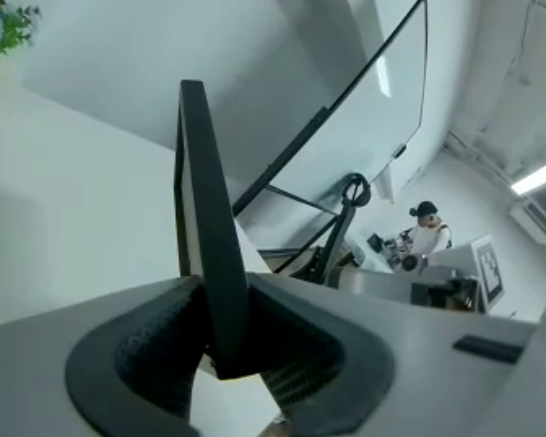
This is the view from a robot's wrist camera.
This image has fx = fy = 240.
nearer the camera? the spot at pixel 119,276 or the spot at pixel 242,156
The spot at pixel 119,276
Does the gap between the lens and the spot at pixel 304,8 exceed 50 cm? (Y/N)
Y
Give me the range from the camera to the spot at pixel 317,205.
134.2 cm
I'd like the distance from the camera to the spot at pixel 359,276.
18.4 cm
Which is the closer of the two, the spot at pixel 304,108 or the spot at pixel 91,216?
The spot at pixel 91,216
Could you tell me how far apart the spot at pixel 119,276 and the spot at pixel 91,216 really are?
9.1 cm
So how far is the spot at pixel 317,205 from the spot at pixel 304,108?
51.6 cm
